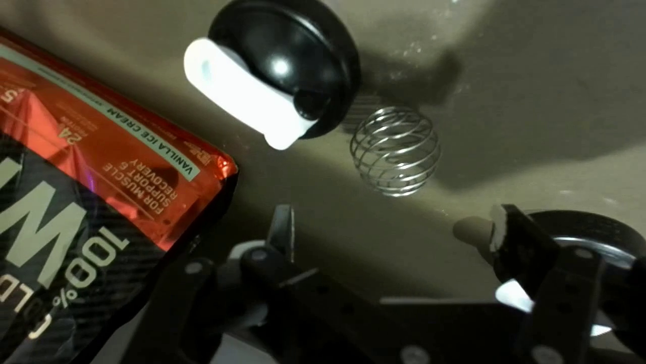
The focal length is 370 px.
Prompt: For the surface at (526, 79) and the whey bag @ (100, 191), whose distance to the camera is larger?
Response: the whey bag @ (100, 191)

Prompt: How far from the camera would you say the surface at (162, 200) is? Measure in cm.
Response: 28.3 cm

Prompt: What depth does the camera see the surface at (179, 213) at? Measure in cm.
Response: 28.9 cm

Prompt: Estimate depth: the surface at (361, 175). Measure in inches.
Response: 11.6 in

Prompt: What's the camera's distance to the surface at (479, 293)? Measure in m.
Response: 0.364 m

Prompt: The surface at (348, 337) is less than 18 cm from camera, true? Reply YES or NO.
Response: YES

